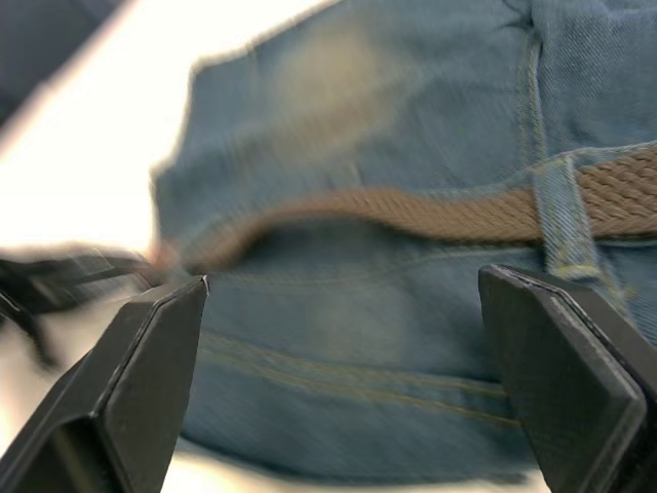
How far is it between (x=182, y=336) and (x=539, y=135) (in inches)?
5.98

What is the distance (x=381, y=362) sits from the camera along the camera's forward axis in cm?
14.0

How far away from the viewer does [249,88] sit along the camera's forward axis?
1.092ft

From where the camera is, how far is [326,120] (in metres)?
0.257

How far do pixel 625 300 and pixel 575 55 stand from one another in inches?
4.55

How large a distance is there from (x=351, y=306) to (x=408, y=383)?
1.59 inches

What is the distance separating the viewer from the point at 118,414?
60 mm

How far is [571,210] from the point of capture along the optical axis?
4.98 inches

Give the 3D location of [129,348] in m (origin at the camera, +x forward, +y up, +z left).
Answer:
(0.066, -0.018, 0.033)

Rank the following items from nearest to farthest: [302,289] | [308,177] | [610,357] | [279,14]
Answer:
[610,357], [302,289], [308,177], [279,14]

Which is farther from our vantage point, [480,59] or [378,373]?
[480,59]

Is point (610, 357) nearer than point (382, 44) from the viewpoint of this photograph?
Yes

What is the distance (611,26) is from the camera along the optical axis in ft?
0.534

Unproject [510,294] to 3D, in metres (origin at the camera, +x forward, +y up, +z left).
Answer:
(0.085, -0.011, -0.039)

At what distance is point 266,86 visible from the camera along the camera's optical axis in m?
0.322

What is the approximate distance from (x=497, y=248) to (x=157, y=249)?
24.3 centimetres

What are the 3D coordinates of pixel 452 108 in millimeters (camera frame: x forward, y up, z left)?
(201, 68, -63)

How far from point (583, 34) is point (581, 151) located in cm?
6.6

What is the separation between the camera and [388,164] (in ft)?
0.676

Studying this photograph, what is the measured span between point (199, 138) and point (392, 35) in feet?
0.565

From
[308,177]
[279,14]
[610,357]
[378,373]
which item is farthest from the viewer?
[279,14]

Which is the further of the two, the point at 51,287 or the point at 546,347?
the point at 51,287

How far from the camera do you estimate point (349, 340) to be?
0.152 metres
